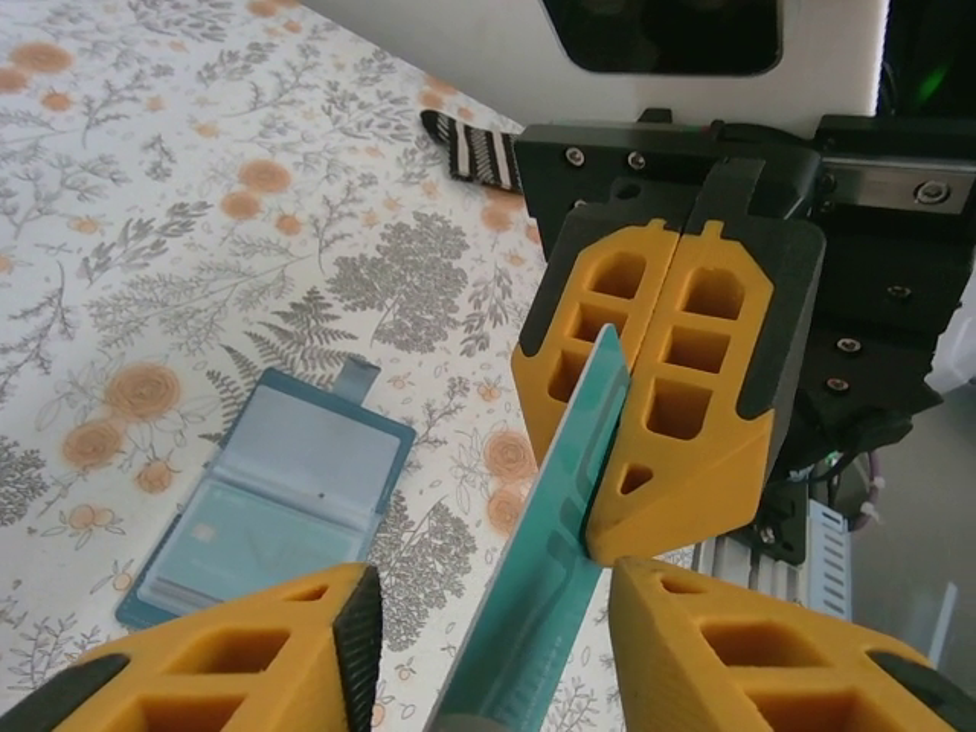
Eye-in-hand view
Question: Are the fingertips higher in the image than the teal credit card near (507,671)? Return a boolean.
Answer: true

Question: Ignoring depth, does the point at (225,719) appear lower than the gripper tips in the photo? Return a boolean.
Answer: true

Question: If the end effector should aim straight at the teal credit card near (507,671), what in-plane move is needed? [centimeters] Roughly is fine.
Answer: right: 0 cm, down: 1 cm

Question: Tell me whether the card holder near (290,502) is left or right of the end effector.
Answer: left

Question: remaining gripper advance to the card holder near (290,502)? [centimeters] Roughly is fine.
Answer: 21 cm

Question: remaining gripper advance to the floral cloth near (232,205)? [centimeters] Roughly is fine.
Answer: 40 cm

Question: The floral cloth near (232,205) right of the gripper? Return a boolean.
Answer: false

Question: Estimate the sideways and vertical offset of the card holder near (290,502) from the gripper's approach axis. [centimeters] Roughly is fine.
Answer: left: 11 cm, down: 15 cm

